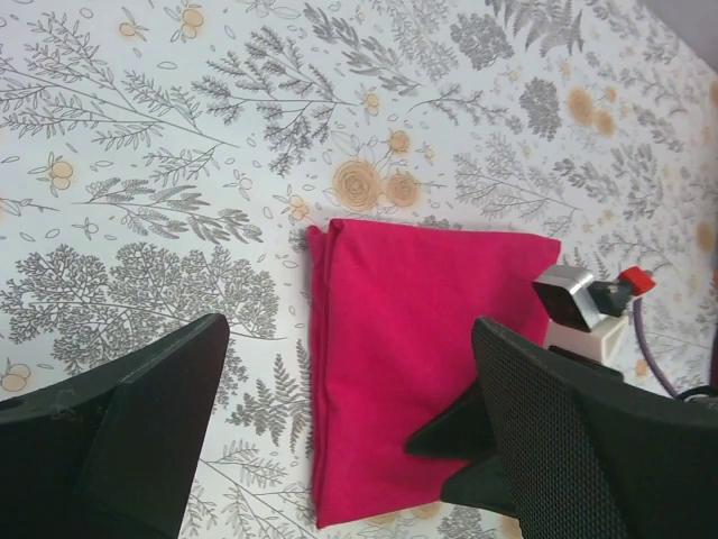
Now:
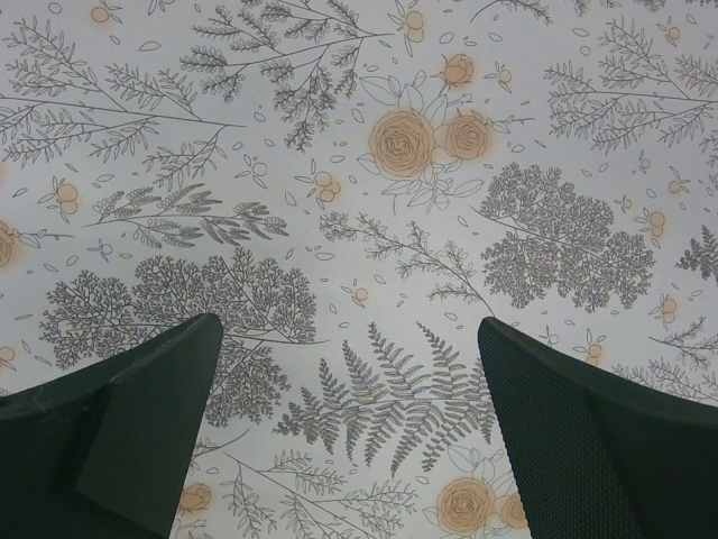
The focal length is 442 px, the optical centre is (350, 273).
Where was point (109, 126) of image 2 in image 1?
[117, 120]
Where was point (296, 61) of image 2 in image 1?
[285, 107]
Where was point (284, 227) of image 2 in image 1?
[260, 235]
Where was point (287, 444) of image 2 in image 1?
[238, 434]
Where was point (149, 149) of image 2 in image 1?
[151, 148]
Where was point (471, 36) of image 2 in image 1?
[409, 121]
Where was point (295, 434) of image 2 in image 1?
[246, 424]
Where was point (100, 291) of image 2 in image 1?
[76, 267]
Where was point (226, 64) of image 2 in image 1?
[229, 95]
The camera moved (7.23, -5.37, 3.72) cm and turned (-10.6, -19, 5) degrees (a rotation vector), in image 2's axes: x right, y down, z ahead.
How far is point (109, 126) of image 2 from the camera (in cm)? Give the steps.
Same point in image 1: (117, 120)
Lens distortion: small
Corrected for the turn = (117, 120) rotated by (10.6, 19, -5) degrees = (257, 60)
Parallax in x = 257 − 109 = 148 px
Pixels from centre = 257 − 350 = -93 px
Depth = (focal length × move right − pixels from centre × move ahead) / parallax = (442 × 7.23 − (-93) × 3.72) / 148 = (3195.66 − (-345.96)) / 148 = 3541.62 / 148 = 23.9 cm
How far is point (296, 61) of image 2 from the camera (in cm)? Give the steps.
Same point in image 1: (285, 107)
Lens distortion: small
Corrected for the turn = (285, 107) rotated by (10.6, 19, -5) degrees = (414, 5)
Parallax in x = 414 − 296 = 118 px
Pixels from centre = 414 − 350 = 64 px
Depth = (focal length × move right − pixels from centre × move ahead) / parallax = (442 × 7.23 − 64 × 3.72) / 118 = (3195.66 − 238.08) / 118 = 2957.58 / 118 = 25.1 cm
